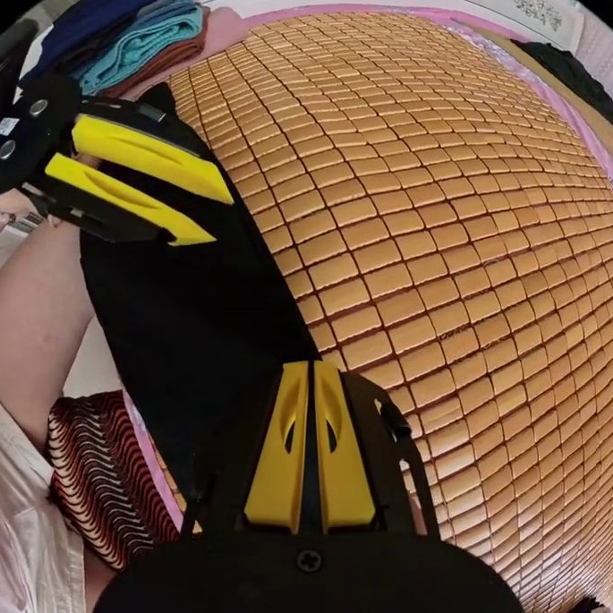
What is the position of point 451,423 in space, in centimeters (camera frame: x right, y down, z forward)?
(14.2, 10.7, 20.1)

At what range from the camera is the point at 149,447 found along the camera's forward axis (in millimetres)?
219

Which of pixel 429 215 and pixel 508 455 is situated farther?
pixel 429 215

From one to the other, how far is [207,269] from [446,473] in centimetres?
31.8

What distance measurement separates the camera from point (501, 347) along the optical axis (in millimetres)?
214

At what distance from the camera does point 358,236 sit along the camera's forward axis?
26.1 cm

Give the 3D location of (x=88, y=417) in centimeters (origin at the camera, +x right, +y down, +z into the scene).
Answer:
(-40.9, 17.7, 33.2)

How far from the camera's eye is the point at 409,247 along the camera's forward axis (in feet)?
0.834

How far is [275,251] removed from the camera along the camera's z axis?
0.264 m

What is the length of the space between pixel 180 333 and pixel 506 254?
370mm

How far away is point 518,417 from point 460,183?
28.0cm

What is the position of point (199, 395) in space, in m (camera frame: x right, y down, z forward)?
(-0.107, 0.084, 0.224)

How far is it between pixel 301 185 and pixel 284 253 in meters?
0.090

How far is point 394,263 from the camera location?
0.251m

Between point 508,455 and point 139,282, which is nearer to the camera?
point 508,455

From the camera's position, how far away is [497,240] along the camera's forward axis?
24.7 cm

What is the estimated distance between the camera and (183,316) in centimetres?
24.2

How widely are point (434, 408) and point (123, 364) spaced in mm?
334

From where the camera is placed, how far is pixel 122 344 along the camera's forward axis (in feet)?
0.793

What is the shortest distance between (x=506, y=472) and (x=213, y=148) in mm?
532
